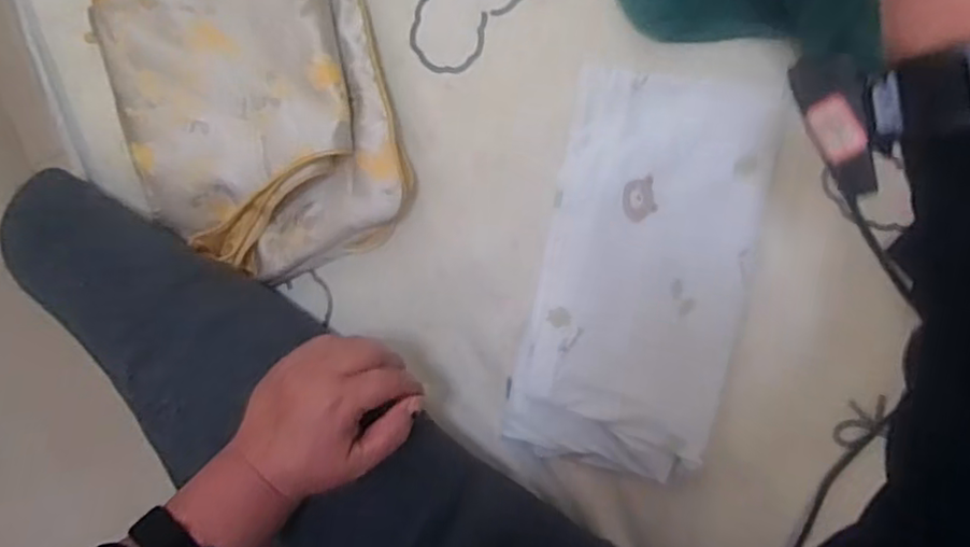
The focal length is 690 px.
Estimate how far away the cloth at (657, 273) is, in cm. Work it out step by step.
Edges: (683, 76), (594, 465)
Actual size ≈ 30.1 cm
Size in pixels = √((683 − 594)² + (465 − 76)²) = 399 px
Distance = focal length × actual size / size in pixels = 690 × 30.1 / 399 = 52.1 cm
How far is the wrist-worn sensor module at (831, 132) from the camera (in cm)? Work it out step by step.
Edges: (833, 56), (849, 196)
Actual size ≈ 6.8 cm
Size in pixels = √((849 − 833)² + (196 − 56)²) = 141 px
Distance = focal length × actual size / size in pixels = 690 × 6.8 / 141 = 33.3 cm
